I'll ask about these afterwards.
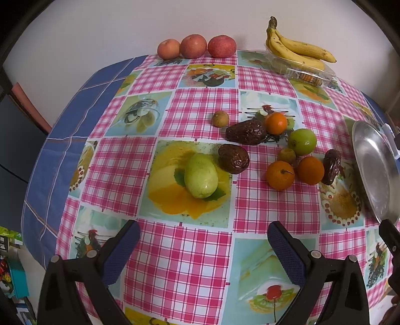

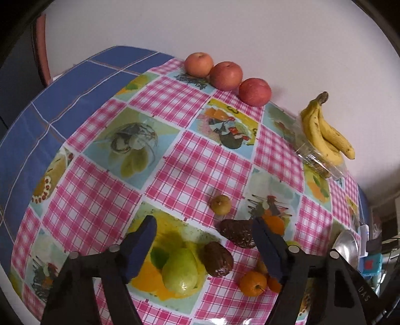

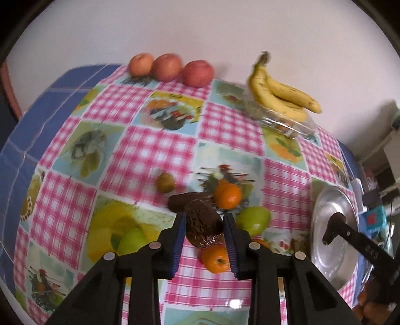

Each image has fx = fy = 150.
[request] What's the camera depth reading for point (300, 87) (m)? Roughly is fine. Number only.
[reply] 0.33
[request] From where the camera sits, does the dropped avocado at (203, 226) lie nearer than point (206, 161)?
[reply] yes
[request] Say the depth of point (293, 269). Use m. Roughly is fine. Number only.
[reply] 0.05
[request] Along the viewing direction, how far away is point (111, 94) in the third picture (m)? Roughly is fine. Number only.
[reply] 0.26
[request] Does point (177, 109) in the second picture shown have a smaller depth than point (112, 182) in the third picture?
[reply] no
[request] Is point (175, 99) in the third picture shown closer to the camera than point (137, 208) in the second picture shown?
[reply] no
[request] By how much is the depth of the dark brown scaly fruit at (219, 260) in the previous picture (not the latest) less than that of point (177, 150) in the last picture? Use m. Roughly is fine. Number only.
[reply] 0.08
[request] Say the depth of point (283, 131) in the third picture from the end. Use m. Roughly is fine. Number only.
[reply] 0.20
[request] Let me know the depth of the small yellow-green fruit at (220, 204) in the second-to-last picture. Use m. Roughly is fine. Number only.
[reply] 0.18
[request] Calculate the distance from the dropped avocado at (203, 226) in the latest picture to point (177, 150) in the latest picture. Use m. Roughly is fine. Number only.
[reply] 0.15
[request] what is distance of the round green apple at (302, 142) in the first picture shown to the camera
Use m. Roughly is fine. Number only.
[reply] 0.17
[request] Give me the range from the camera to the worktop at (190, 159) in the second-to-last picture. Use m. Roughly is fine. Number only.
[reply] 0.22
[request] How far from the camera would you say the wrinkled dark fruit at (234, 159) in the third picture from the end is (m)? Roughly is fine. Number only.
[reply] 0.17
